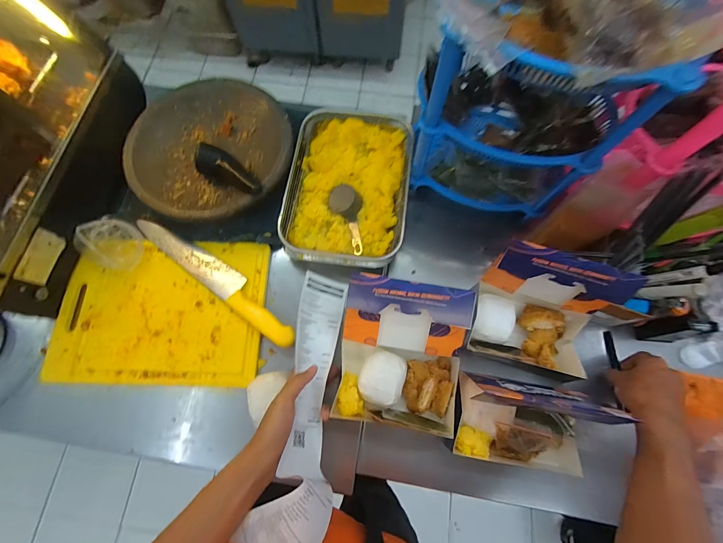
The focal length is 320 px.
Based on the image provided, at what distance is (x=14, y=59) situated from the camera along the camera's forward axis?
0.449 meters

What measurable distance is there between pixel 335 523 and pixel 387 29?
1780 mm

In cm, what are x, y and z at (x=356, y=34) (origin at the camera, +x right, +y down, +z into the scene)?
(-2.4, -107.1, 146.2)

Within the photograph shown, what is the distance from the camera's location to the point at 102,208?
58.0 centimetres

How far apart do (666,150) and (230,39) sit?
1.743m

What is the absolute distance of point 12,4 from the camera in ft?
1.366

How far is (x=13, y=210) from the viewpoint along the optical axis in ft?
1.551

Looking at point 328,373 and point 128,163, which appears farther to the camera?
point 128,163

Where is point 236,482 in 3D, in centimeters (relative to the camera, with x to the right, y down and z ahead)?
(-13.8, 23.2, 35.6)

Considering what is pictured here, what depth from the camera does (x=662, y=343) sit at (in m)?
0.526

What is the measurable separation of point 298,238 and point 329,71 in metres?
1.468

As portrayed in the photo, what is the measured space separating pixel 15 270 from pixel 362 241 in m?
0.517

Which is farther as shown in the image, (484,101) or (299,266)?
(299,266)

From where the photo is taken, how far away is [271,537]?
34.8cm

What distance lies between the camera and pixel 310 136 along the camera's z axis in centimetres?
61.1

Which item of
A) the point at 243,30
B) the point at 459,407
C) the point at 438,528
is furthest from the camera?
the point at 243,30

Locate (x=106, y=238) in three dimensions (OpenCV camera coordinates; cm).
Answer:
(-43.3, -5.6, 54.8)

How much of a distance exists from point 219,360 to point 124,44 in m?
1.806

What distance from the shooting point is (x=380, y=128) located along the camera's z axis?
611 mm

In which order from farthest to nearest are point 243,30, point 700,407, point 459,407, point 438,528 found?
1. point 243,30
2. point 438,528
3. point 700,407
4. point 459,407

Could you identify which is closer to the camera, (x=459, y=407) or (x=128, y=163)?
(x=459, y=407)

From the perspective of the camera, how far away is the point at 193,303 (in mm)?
549

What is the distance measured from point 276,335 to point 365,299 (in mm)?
168
